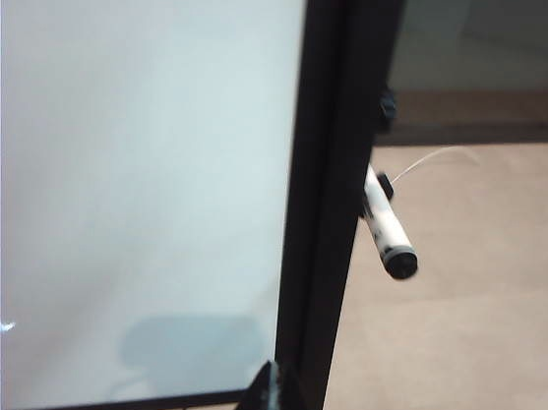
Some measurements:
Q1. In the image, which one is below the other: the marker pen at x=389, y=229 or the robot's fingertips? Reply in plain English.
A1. In the image, the robot's fingertips are below the marker pen at x=389, y=229.

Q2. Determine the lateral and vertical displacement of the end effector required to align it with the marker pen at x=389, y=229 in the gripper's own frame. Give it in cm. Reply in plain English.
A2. Move the gripper 3.8 centimeters right and 4.0 centimeters down.

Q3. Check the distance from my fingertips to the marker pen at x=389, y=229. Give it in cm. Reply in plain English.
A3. It measures 12.0 centimeters.

